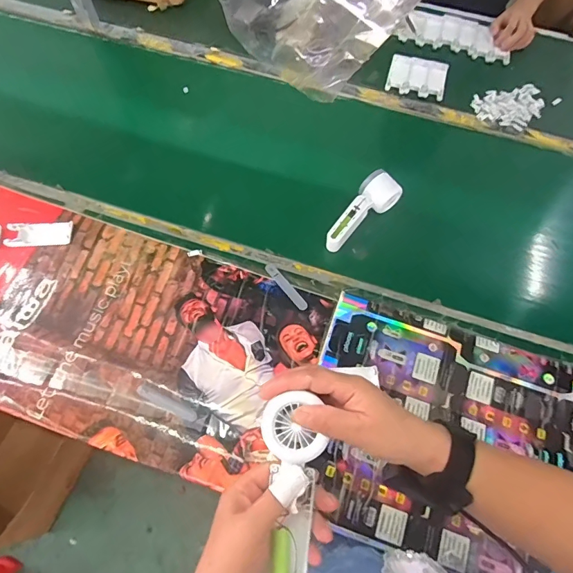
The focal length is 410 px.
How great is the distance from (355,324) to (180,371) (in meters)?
0.27

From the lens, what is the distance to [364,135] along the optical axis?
102.9 cm

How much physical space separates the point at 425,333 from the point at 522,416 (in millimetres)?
172

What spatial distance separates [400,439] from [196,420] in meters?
0.33

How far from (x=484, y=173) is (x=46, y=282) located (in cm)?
84.3

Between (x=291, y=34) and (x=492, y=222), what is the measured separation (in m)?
0.80

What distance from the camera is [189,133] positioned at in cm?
120.0

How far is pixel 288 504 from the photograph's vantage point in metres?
0.32

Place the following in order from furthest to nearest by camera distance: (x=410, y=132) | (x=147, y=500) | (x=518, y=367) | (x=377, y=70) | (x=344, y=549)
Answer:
(x=147, y=500) → (x=410, y=132) → (x=377, y=70) → (x=518, y=367) → (x=344, y=549)

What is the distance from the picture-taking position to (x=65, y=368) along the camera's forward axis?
1.948 ft

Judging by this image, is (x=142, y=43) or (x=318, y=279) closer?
(x=318, y=279)

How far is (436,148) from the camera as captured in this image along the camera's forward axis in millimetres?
894

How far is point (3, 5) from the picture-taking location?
3.050 feet

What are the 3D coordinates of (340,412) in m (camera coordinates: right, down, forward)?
(0.043, 0.099, 0.321)

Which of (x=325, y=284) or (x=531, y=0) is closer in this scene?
(x=325, y=284)

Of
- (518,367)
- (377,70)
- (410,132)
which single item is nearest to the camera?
(518,367)

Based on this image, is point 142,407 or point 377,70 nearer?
point 142,407

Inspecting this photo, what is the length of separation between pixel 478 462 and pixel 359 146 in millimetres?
887

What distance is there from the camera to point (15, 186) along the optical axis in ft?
2.35

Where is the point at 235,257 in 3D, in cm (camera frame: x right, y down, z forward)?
(-8.4, -4.7, 67.0)

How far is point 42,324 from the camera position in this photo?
62.3cm

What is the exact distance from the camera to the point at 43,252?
66.2 centimetres

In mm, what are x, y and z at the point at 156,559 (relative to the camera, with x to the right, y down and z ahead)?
(-361, 755, 1126)
